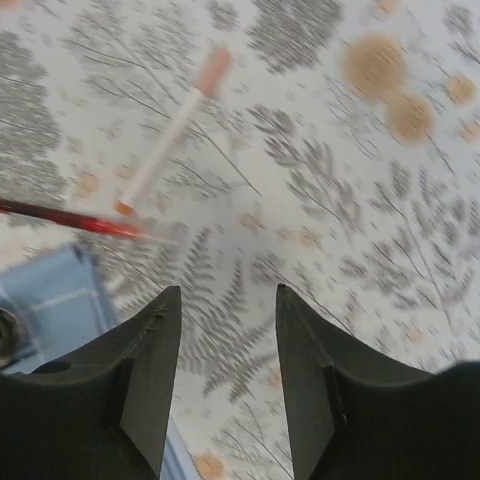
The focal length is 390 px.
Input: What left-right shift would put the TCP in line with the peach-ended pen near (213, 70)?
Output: 1.2 cm left
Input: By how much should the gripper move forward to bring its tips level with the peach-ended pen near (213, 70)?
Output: About 16.9 cm
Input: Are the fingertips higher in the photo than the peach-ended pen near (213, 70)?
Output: No
